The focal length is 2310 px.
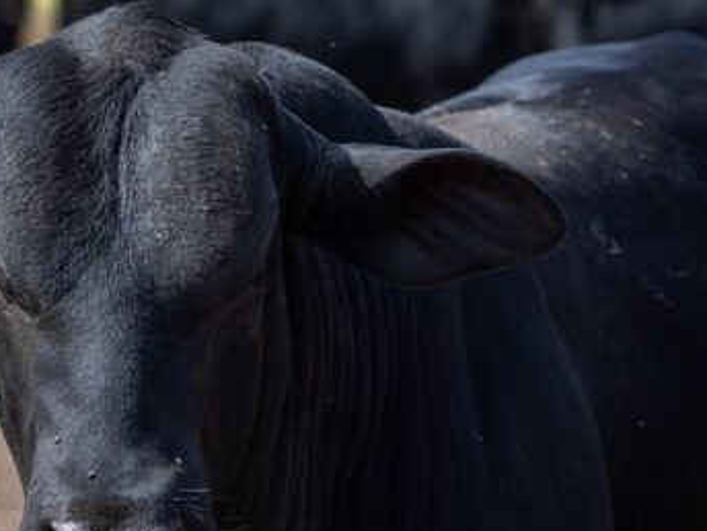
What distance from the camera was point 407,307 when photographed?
3.71 m

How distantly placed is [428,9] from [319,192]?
47.5ft

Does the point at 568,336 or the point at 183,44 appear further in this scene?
the point at 568,336

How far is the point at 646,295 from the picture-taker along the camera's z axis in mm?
4286

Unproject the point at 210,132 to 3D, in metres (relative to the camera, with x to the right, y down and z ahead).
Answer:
(-0.20, -0.18, 3.18)

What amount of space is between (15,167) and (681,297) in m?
1.65

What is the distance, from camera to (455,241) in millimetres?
3360

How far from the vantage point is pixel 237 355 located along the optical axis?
3155 millimetres

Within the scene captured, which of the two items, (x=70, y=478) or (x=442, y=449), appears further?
(x=442, y=449)

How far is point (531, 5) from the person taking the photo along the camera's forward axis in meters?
17.8

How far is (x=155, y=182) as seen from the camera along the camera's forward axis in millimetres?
3110

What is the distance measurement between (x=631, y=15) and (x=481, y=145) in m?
12.7

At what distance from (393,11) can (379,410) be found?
46.8ft

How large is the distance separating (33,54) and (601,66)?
1.85m

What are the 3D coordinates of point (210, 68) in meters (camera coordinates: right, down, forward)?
(-0.20, -0.28, 3.31)

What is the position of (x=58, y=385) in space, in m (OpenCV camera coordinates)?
(-0.39, 0.16, 3.01)

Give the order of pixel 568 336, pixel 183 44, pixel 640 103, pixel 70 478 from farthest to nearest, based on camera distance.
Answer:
pixel 640 103, pixel 568 336, pixel 183 44, pixel 70 478

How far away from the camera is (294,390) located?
3.48 metres

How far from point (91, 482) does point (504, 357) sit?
1072mm

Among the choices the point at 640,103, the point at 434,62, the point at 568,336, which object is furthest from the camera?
the point at 434,62

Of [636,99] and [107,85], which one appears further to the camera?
[636,99]

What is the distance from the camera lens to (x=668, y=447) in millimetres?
4168

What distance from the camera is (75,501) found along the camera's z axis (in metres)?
2.85
